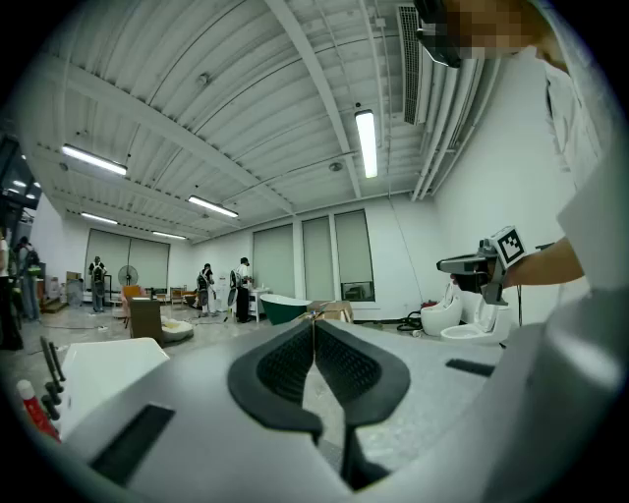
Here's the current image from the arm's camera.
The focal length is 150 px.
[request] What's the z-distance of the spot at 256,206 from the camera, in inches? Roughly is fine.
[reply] 144
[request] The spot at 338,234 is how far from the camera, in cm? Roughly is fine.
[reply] 361
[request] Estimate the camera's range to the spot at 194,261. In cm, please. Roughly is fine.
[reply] 563
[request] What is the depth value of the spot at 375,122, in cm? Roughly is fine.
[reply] 150
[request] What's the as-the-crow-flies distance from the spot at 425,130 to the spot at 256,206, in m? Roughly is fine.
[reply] 3.82
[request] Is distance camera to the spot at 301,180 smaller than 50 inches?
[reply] No
